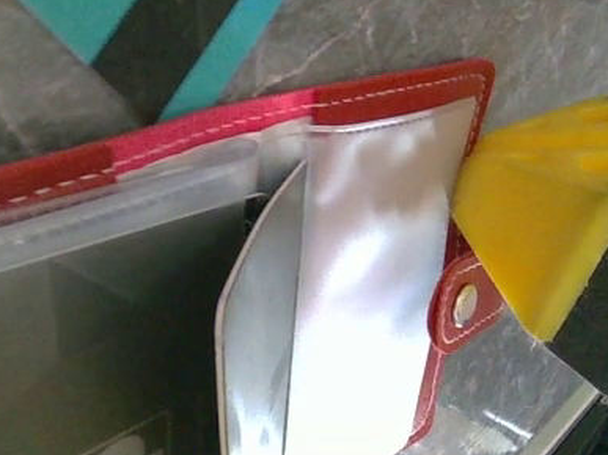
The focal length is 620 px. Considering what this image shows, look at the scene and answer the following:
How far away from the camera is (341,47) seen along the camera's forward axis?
0.352 feet

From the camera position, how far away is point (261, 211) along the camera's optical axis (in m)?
0.10

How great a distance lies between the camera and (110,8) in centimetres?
7.2

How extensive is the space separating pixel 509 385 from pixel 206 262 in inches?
7.62

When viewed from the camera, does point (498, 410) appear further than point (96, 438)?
Yes

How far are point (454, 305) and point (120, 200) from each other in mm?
103

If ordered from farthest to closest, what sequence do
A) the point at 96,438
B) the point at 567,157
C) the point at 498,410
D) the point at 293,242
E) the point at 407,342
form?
the point at 498,410
the point at 407,342
the point at 567,157
the point at 293,242
the point at 96,438

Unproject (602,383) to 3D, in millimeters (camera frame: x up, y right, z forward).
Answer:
(-31, 59, 126)

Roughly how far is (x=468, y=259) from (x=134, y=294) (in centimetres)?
9.6

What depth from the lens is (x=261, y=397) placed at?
9.8 centimetres

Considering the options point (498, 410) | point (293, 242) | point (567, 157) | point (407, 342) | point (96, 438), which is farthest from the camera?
point (498, 410)

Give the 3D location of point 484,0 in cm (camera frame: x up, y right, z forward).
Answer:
(4.7, 3.7, 13.8)

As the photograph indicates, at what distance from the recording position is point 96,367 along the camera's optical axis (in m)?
0.08

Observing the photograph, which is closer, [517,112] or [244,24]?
[244,24]

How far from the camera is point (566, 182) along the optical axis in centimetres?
12.0

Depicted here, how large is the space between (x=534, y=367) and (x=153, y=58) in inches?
9.29

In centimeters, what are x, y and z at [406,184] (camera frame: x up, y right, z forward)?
(0.8, 2.0, 12.7)

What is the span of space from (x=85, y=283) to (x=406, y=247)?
0.08m

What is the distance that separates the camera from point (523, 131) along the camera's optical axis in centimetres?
14.6

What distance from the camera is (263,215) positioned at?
0.09 m

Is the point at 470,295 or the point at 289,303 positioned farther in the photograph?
the point at 470,295

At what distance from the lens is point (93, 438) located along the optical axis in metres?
0.08

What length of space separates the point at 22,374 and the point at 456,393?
0.539 feet
